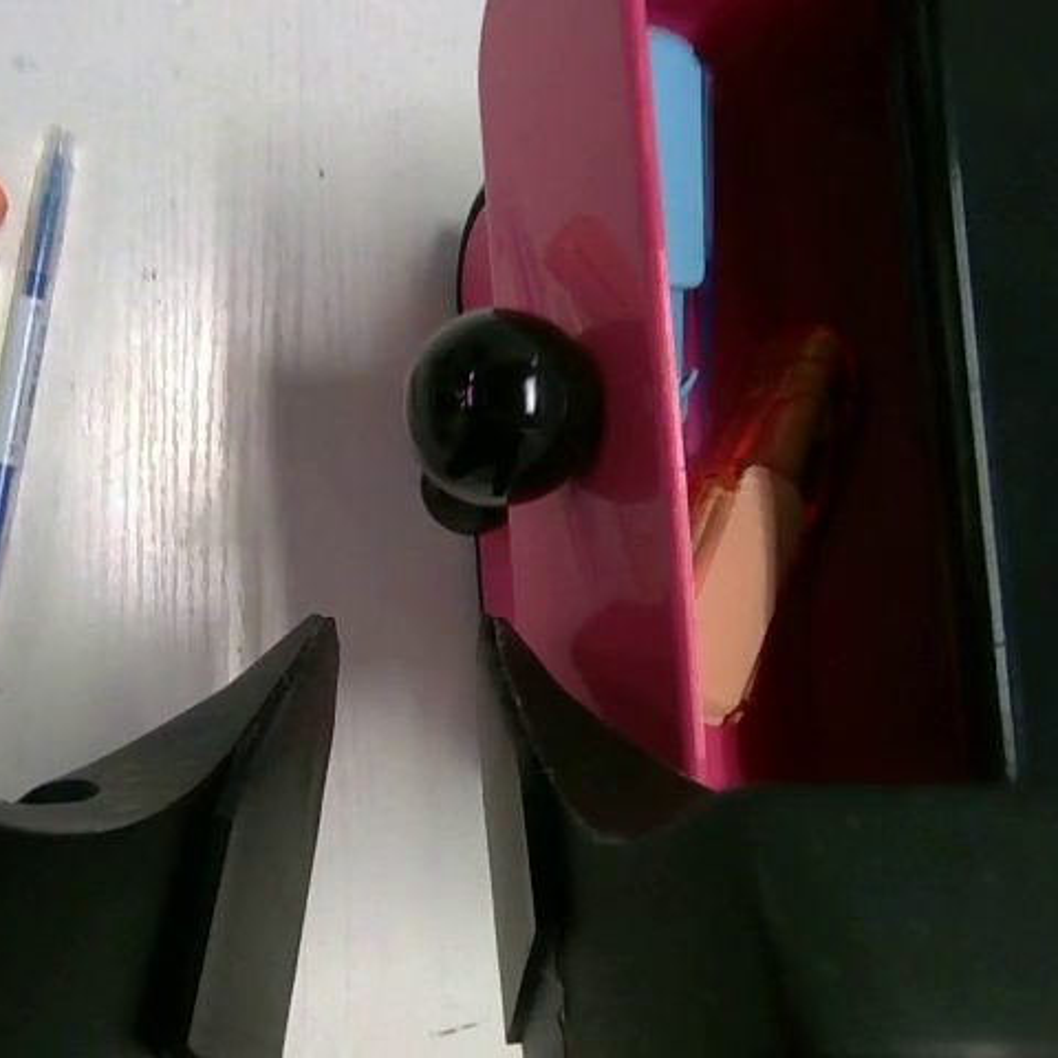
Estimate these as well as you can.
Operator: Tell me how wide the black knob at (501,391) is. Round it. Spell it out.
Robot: Three centimetres
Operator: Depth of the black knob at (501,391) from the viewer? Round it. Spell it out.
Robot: Thirteen centimetres
